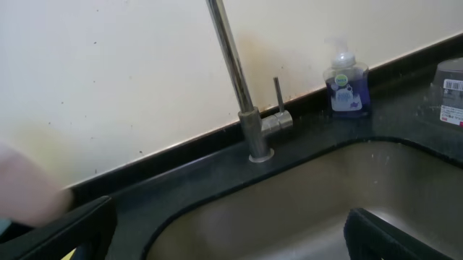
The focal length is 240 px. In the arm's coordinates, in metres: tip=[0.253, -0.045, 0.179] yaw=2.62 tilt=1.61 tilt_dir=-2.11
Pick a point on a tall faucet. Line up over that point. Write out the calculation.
Tall faucet: pixel (242, 94)
Going straight down, the gripper lands: below the picture
Gap right in the picture ≈ -0.001 m
Gap up in the picture ≈ 0.317 m
Picture right, in the arm's axes = (cos(yaw), sin(yaw)) = (cos(2.62), sin(2.62)) = (-0.867, 0.498)
Picture up, in the arm's axes = (-sin(yaw), cos(yaw)) = (-0.498, -0.867)
Move = gap right × picture right + gap up × picture up = -0.001 × (-0.867, 0.498) + 0.317 × (-0.498, -0.867) = (-0.157, -0.275) m
Goal = tip + move = (0.253, -0.045) + (-0.157, -0.275) = (0.096, -0.320) m
Length of the move = √((-0.157)² + (-0.275)²) = 0.317 m
Lined up to begin with (within 0.02 m)? 0.317 ≥ 0.02, so no
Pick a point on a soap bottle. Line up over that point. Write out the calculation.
Soap bottle: pixel (345, 83)
Going straight down, the gripper lands: below the picture
Gap right in the picture ≈ 0.189 m
Gap up in the picture ≈ 0.385 m
Picture right, in the arm's axes = (cos(yaw), sin(yaw)) = (cos(2.62), sin(2.62)) = (-0.867, 0.498)
Picture up, in the arm's axes = (-sin(yaw), cos(yaw)) = (-0.498, -0.867)
Move = gap right × picture right + gap up × picture up = 0.189 × (-0.867, 0.498) + 0.385 × (-0.498, -0.867) = (-0.356, -0.240) m
Goal = tip + move = (0.253, -0.045) + (-0.356, -0.240) = (-0.103, -0.285) m
Length of the move = √((-0.356)² + (-0.240)²) = 0.429 m
Lined up to begin with (within 0.02 m)? 0.429 ≥ 0.02, so no
